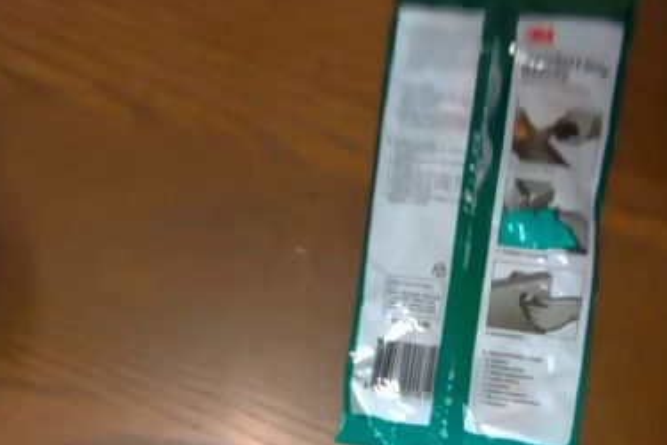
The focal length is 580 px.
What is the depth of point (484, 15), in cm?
33.2
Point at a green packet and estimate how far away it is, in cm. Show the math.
Location: (509, 38)
Edges: (372, 193), (598, 221)
Apparent size = √((598 - 372)² + (221 - 193)²) = 228 px
True size ≈ 12.9 cm
Depth = focal length × true size / apparent size = 580 × 12.9 / 228 = 32.8 cm
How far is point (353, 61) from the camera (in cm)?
35.0
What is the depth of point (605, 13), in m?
0.328
